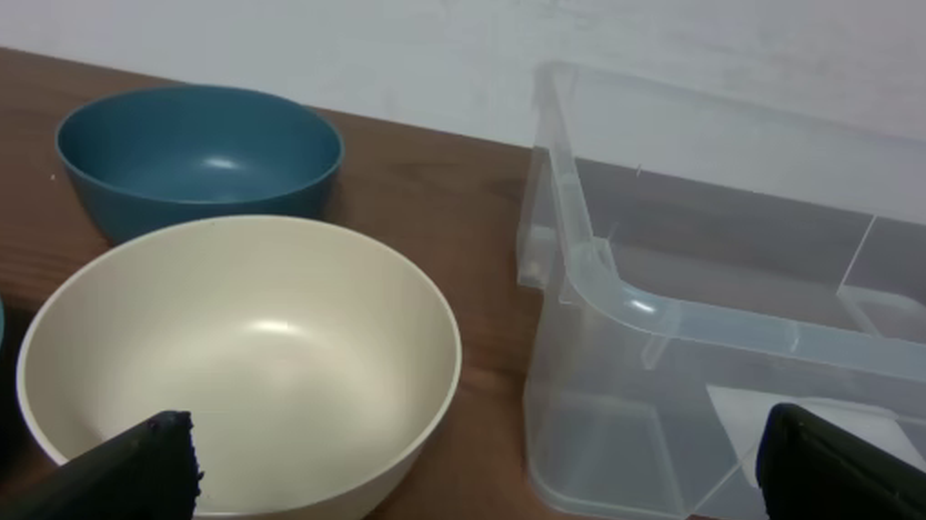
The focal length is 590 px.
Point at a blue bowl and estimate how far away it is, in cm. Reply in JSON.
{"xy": [181, 153], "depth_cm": 43.2}
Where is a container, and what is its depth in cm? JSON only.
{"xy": [775, 257], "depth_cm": 48.0}
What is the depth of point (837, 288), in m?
0.487
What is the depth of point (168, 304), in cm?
28.8
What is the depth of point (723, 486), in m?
0.258
